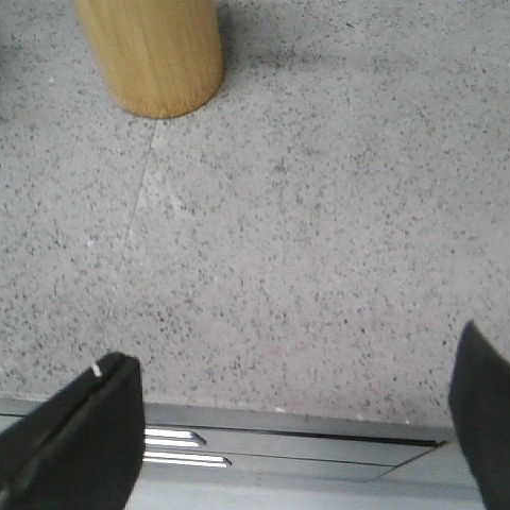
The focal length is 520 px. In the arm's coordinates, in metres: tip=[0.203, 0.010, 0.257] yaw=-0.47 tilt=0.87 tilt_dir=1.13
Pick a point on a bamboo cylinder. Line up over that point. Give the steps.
Bamboo cylinder: pixel (155, 48)
Going straight down, the gripper lands at: (308, 466)
Gap right in the picture ≈ -0.076 m
Gap up in the picture ≈ 0.209 m
Picture right, in the arm's axes = (cos(yaw), sin(yaw)) = (cos(-0.47), sin(-0.47)) = (0.892, -0.453)
Picture up, in the arm's axes = (-sin(yaw), cos(yaw)) = (0.453, 0.892)
Move = gap right × picture right + gap up × picture up = -0.076 × (0.892, -0.453) + 0.209 × (0.453, 0.892) = (0.027, 0.221) m
New position = tip + move = (0.203, 0.010) + (0.027, 0.221) = (0.230, 0.231) m
Length of the move = √(0.027² + 0.221²) = 0.223 m
Lined up already (within 0.02 m)? 0.223 ≥ 0.02, so no
